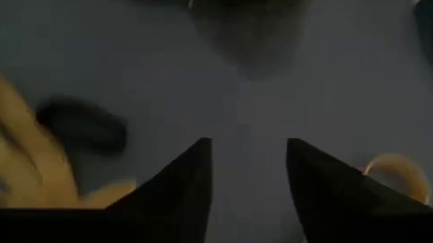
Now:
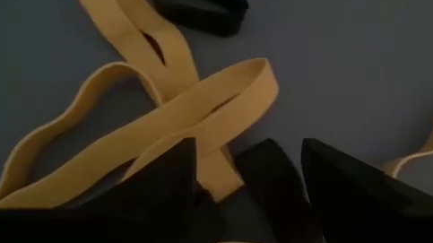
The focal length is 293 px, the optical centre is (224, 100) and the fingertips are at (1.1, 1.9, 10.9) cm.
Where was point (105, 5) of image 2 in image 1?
out of view
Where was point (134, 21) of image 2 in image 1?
[19, 145]
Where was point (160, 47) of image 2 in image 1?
[38, 169]
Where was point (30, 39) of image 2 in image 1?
out of view
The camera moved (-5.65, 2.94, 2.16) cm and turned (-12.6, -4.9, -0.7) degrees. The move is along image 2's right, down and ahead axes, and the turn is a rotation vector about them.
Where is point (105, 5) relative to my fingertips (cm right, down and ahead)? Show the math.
Same point in image 1: out of view, so can't triangulate
Depth by eye: about 14.8 cm
Right of the camera = (x - centre x) * depth / focal length = (105 - 224) * 14.8 / 293 = -6.0 cm
Down from the camera = (y - centre y) * depth / focal length = (5 - 100) * 14.8 / 293 = -4.8 cm
Offset = (right, down, depth) - fingertips = (-6.0, -4.8, 14.8) - (1.1, 1.9, 10.9) = (-7.1, -6.7, 3.9) cm
Between the fingers? no
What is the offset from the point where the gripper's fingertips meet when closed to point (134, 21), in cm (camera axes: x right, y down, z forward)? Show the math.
Same point in image 1: (19, 145)
Lens distortion: small
Corrected for the turn = (19, 145) rotated by (12.6, 4.9, 0.7) degrees = (56, 77)
Shift in x = 56 - 134 = -78 px
Pixels from centre = 56 - 224 = -168 px
Depth = (focal length * move right - pixels from centre * move ahead) / shift = (293 * (-5.65) - (-168) * 2.16) / (-78) = (-1655.45 - (-362.88)) / (-78) = -1292.57 / (-78) = 16.6 cm
Right of the camera = (x - centre x) * depth / focal length = (134 - 224) * 16.6 / 293 = -5.1 cm
Down from the camera = (y - centre y) * depth / focal length = (21 - 100) * 16.6 / 293 = -4.5 cm
Offset = (right, down, depth) - fingertips = (-5.1, -4.5, 16.6) - (1.1, 1.9, 10.9) = (-6.2, -6.4, 5.7) cm
Between the fingers? no
